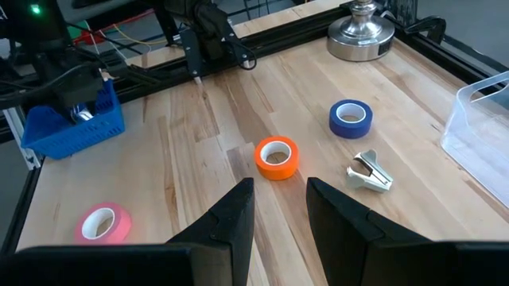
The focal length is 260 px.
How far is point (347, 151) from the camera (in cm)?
37.4
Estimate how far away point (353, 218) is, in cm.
6.9
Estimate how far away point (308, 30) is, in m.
0.578
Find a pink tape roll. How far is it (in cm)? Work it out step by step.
Location: (105, 210)
Edge pixels: (78, 223), (130, 223)
Size in the image = 130 - 78 = 52 px
Physical size ≈ 6.4 cm
Depth = focal length · physical size / size in the image = 260 · 6.4 / 52 = 32.0 cm
